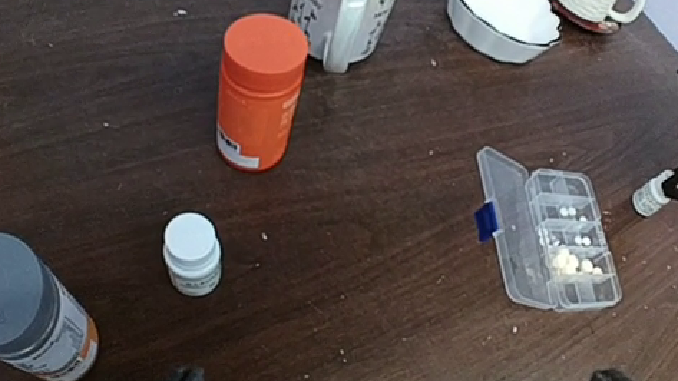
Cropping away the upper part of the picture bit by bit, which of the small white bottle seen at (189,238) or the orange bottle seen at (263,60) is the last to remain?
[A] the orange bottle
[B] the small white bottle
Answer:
[B]
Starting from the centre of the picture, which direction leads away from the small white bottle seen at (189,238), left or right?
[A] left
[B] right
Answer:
[B]
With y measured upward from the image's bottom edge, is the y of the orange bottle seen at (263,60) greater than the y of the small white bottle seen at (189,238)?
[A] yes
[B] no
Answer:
[A]
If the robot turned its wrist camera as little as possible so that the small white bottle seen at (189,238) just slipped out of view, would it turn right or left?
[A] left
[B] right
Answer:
[B]
